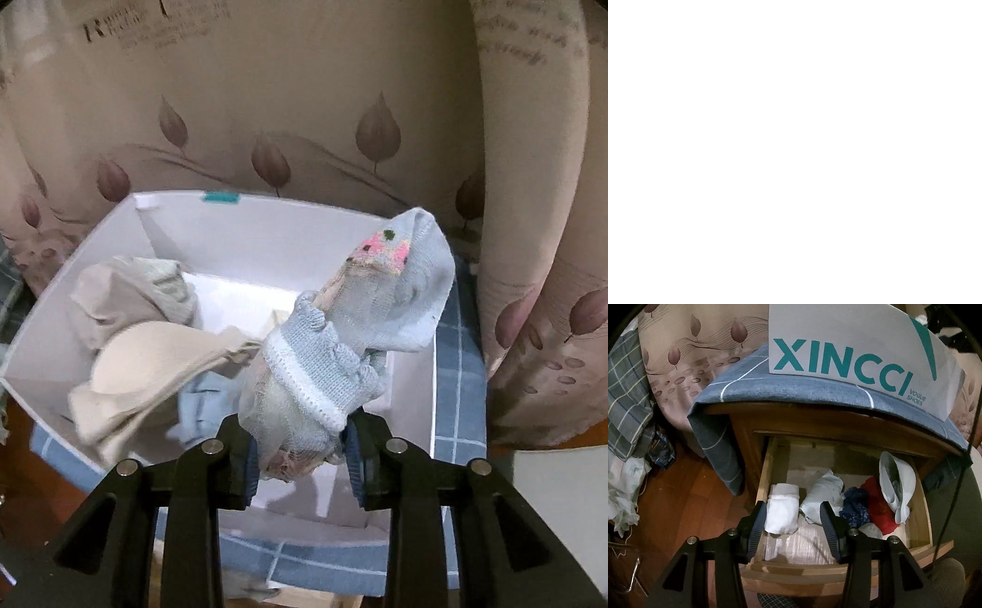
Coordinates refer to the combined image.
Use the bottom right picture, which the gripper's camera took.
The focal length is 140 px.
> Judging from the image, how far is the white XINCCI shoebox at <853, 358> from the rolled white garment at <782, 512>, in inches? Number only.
9.2
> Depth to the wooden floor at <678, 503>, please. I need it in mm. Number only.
500
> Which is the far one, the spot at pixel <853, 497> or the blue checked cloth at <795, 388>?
spot at pixel <853, 497>
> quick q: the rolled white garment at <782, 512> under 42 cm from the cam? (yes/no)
Yes
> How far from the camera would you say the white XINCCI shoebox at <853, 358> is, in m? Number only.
0.107
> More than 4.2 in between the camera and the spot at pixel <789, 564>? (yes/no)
Yes
